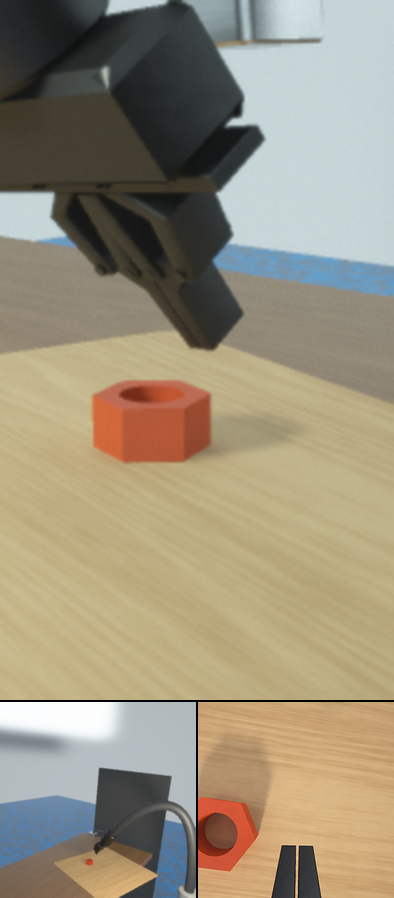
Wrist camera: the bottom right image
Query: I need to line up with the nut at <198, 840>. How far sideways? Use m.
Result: 0.058 metres left to line up with the nut at <198, 840>.
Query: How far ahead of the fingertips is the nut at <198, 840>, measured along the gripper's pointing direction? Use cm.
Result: Close to 2.9 centimetres.
